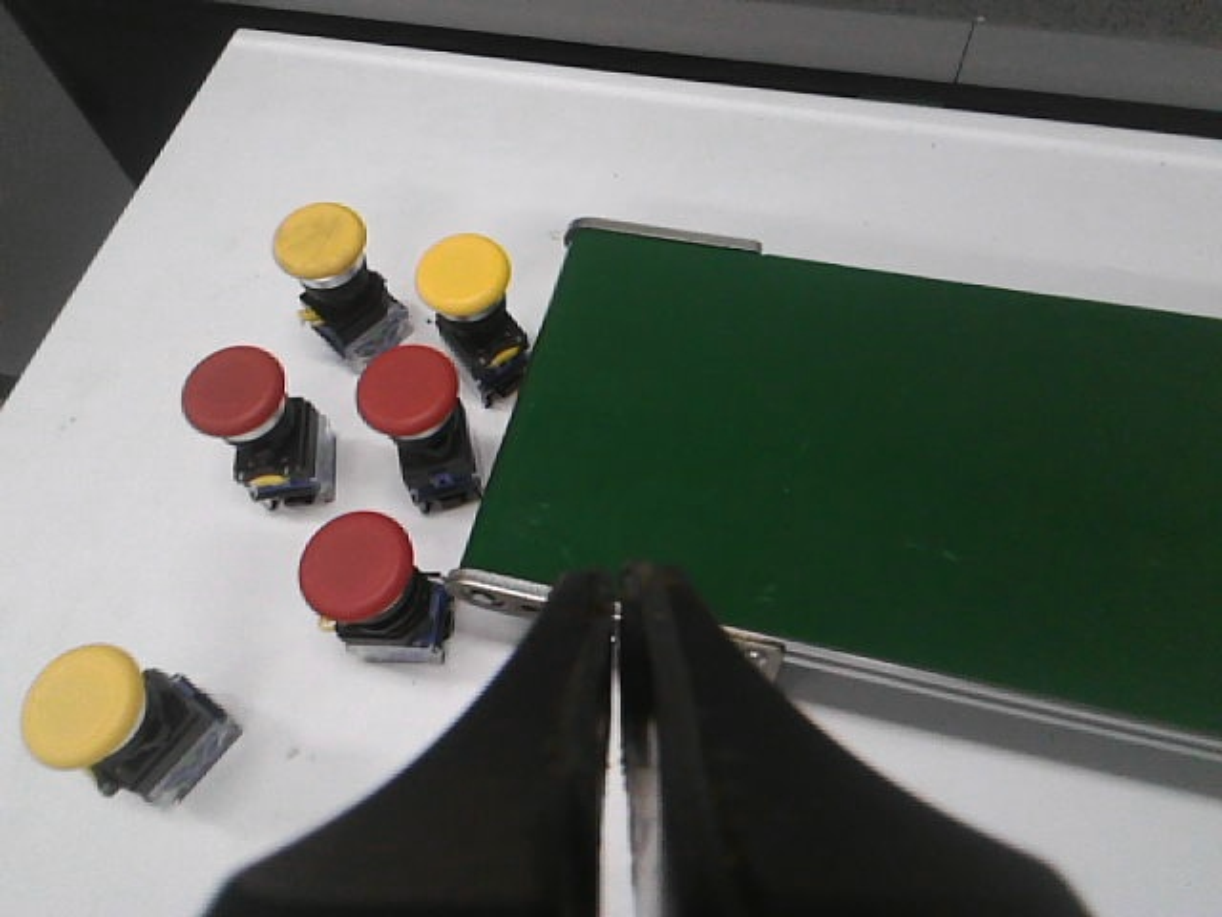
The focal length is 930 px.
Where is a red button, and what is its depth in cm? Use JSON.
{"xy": [235, 390], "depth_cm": 34.8}
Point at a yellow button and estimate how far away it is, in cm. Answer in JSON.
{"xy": [83, 707], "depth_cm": 29.5}
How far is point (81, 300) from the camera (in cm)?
47.2
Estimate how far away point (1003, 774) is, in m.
0.338
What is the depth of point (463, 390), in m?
0.430
